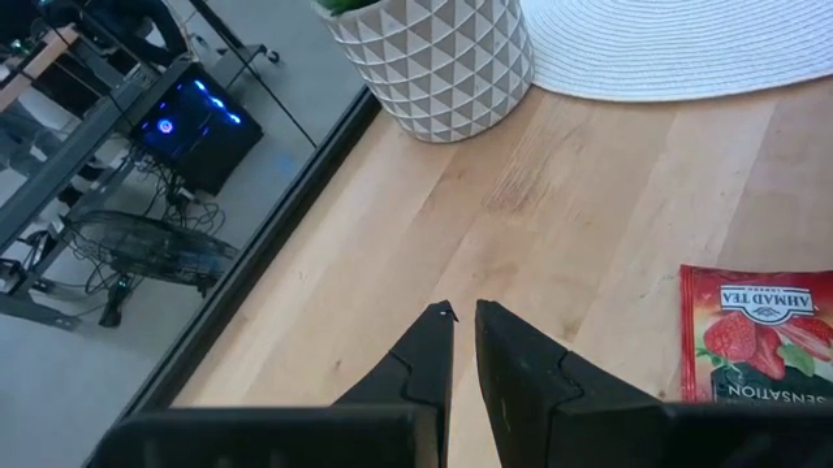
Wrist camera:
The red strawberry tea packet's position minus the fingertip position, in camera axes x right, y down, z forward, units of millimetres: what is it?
(140, 15, 77)

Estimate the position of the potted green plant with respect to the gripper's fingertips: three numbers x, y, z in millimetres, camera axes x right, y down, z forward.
(1, -139, 162)

